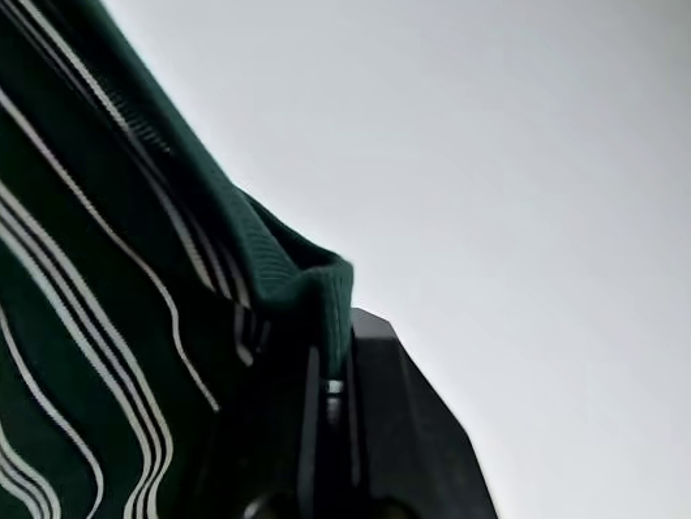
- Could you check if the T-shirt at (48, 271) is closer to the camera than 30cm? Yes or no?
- yes
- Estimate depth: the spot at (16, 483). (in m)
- about 0.141m
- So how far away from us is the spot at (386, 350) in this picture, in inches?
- about 2.7in
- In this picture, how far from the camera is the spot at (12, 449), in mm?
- about 141mm
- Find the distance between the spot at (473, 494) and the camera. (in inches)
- about 2.1in
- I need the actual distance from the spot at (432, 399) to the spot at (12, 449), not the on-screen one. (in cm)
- about 16.6cm
